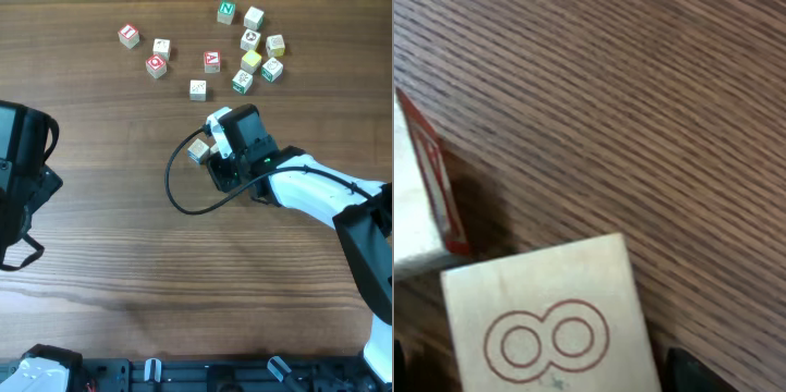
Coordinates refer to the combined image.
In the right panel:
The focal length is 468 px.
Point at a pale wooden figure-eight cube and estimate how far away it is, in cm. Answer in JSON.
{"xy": [551, 352], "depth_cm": 7.1}
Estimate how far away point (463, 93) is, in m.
0.108
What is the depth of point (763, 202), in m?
0.103
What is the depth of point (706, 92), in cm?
10.6
